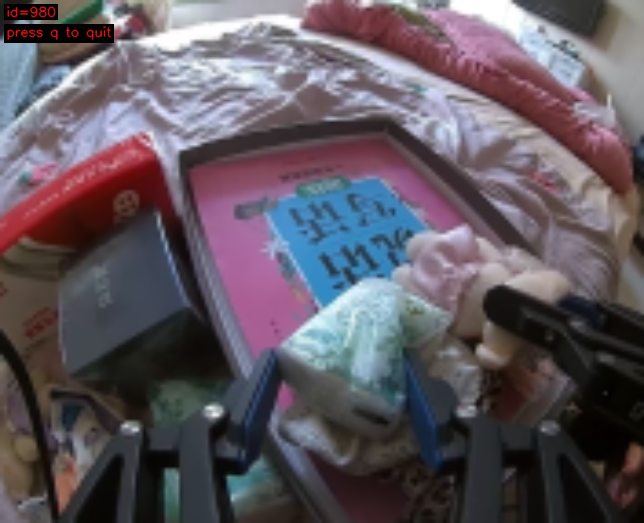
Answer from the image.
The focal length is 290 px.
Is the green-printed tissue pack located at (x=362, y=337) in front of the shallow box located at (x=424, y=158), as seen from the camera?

Yes

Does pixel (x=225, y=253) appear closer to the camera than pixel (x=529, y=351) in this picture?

No

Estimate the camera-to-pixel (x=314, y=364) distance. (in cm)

9.8

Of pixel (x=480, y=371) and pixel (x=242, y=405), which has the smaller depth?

pixel (x=242, y=405)

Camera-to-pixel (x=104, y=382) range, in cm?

9.9

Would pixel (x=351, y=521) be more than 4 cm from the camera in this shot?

Yes

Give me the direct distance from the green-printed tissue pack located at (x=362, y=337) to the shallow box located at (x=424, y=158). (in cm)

22.7

